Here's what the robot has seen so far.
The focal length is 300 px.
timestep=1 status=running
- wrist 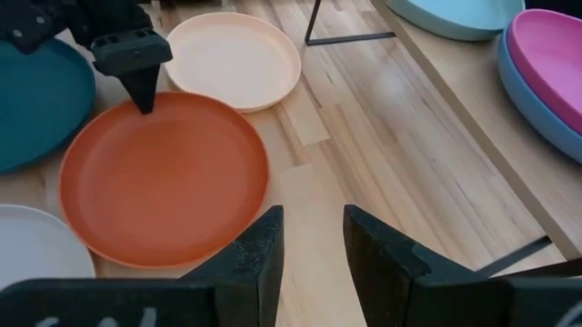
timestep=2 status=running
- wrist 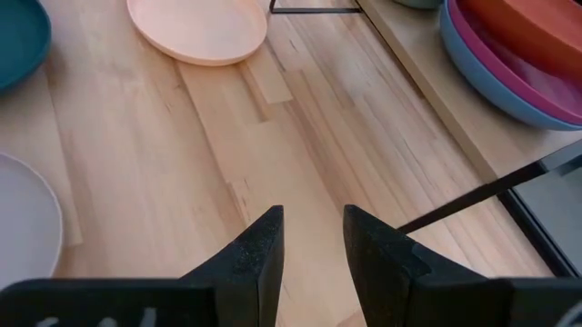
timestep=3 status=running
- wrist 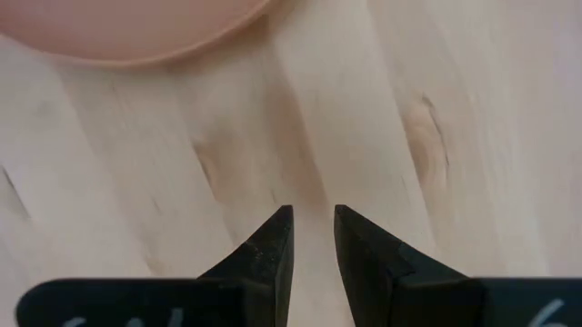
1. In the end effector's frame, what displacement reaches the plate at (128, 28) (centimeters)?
8 cm to the left, 7 cm up and 4 cm forward.
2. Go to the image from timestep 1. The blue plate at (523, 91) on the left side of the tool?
No.
